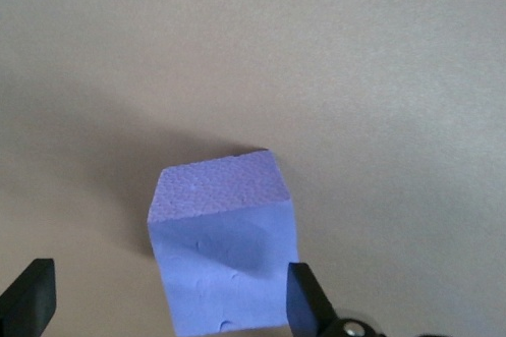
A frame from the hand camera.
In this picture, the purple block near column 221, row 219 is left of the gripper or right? Right, no doubt.
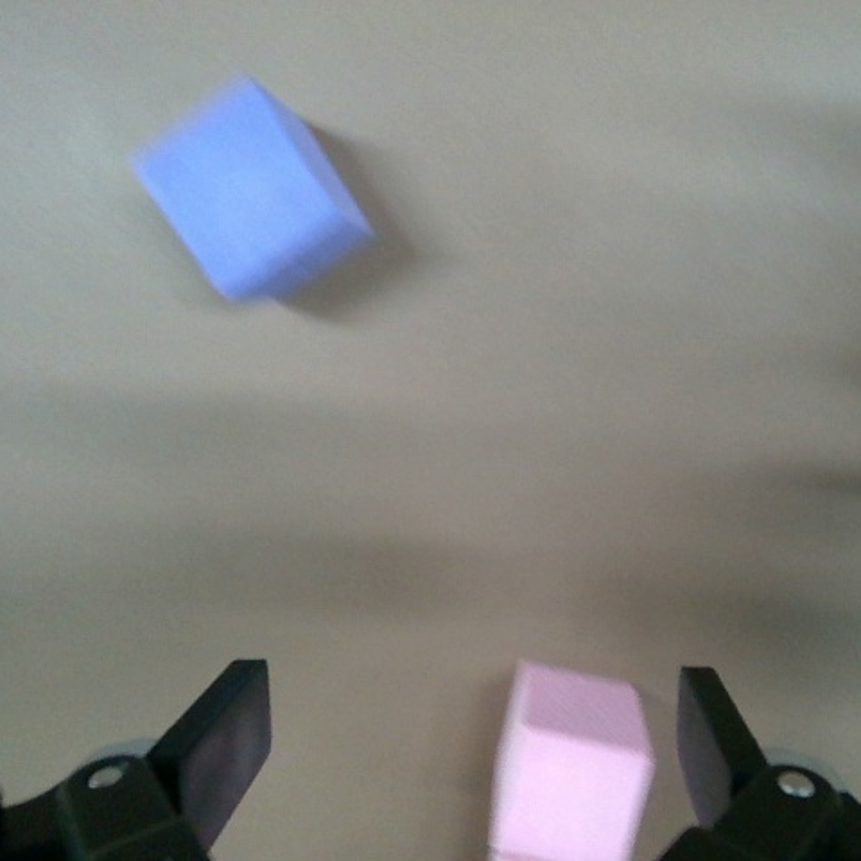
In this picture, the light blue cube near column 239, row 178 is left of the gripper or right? Left, no doubt.
